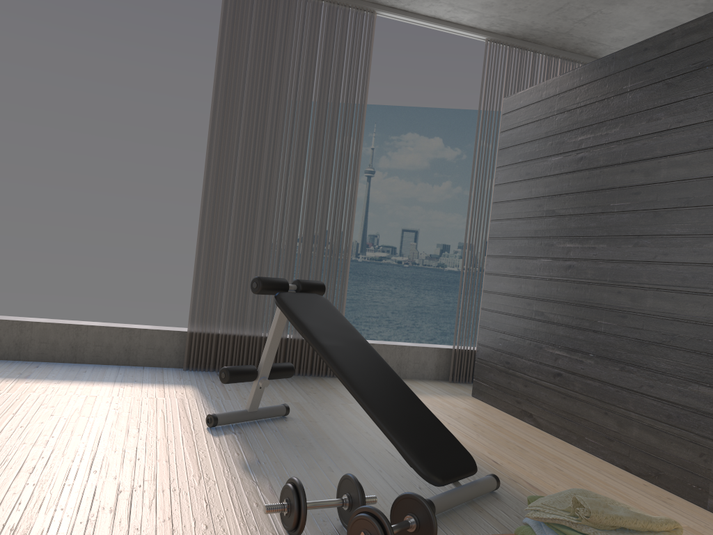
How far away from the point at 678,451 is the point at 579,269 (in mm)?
1098

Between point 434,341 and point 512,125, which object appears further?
point 434,341

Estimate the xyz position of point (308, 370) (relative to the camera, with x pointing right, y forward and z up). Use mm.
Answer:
(-354, 4514, -756)

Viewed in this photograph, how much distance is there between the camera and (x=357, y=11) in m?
4.56

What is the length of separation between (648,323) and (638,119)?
1035 millimetres

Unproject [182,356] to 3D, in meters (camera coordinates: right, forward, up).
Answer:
(-1.22, 4.31, -0.62)

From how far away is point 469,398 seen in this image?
14.3 feet

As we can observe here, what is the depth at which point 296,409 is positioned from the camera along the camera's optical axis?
138 inches

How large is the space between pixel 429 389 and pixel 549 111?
2.09 metres

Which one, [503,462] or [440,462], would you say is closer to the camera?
[440,462]

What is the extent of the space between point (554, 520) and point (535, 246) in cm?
224

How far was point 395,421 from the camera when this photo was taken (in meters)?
2.40

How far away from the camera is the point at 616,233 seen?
3.19 meters

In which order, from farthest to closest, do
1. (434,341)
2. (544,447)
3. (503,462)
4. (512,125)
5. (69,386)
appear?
(434,341) → (512,125) → (69,386) → (544,447) → (503,462)

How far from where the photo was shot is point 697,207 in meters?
2.74

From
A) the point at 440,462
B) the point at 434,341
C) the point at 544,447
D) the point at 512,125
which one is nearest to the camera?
the point at 440,462

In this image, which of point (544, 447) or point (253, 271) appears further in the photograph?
point (253, 271)

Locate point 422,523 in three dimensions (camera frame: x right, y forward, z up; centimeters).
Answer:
(20, 183, -76)

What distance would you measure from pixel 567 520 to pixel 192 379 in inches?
108

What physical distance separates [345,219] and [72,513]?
299 centimetres

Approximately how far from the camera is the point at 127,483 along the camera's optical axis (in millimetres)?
2179

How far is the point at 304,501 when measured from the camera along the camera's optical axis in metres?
1.85

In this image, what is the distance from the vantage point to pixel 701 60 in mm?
2787
